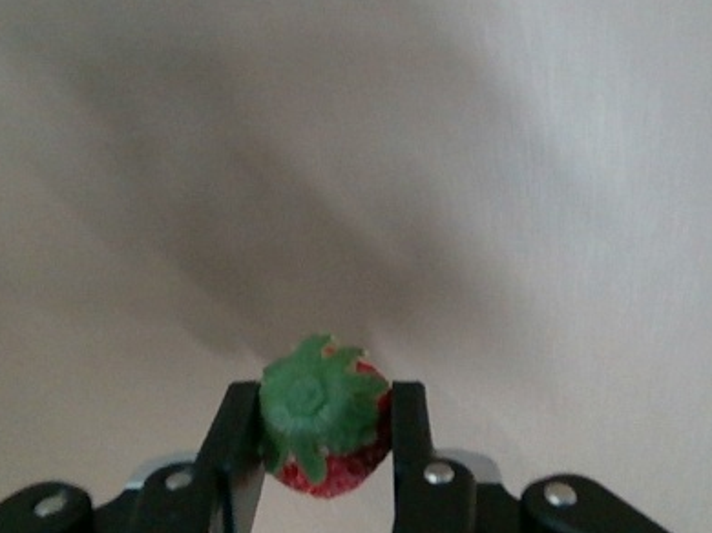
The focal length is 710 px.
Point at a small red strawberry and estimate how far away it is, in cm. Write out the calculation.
Pixel: (325, 428)
Edge pixels: (325, 334), (325, 497)
Size in the image = 497 − 334 = 163 px
Physical size ≈ 3.3 cm
Distance = focal length × physical size / size in the image = 710 × 3.3 / 163 = 14.4 cm
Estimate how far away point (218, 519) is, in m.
0.11
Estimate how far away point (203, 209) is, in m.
0.18
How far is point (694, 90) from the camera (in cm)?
17.2
